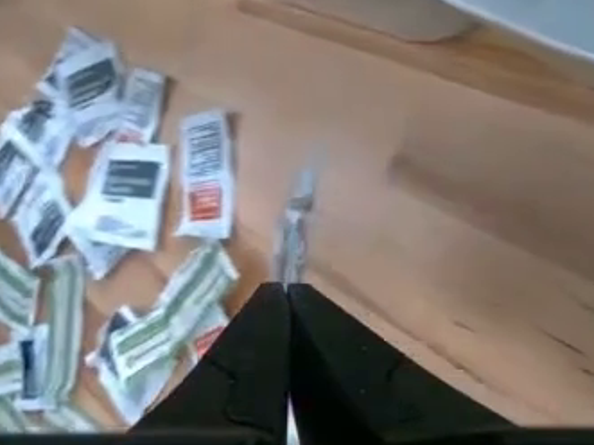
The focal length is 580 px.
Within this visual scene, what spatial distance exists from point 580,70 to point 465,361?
3.95 inches

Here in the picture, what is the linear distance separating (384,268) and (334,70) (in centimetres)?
8.5

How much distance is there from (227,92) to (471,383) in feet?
0.550

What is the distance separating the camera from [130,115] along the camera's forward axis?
1.036ft

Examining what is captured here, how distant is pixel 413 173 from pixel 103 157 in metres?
0.182

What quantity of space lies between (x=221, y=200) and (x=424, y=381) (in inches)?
8.35

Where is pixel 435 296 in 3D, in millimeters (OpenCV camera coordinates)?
(48, 26, 212)

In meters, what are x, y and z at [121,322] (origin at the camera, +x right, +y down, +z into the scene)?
(-0.092, 0.052, 0.296)

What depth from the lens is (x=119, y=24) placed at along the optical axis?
334mm

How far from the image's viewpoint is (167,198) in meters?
0.295

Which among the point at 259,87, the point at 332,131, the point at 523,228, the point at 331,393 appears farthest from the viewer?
the point at 259,87

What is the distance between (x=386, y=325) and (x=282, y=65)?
0.123 metres

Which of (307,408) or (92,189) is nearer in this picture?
(307,408)

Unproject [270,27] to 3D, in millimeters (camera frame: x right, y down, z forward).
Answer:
(-13, -91, 267)

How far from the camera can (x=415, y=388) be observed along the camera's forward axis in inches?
2.67

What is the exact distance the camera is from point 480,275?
204 millimetres

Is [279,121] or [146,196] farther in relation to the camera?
[146,196]

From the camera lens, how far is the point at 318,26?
0.823 feet

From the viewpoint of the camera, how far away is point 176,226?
28.9 cm

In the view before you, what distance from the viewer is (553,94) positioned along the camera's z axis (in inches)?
7.71

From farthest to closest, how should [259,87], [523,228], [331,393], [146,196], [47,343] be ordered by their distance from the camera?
[47,343] > [146,196] > [259,87] > [523,228] > [331,393]

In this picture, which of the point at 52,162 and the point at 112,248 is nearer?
the point at 112,248

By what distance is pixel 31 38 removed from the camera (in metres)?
0.394
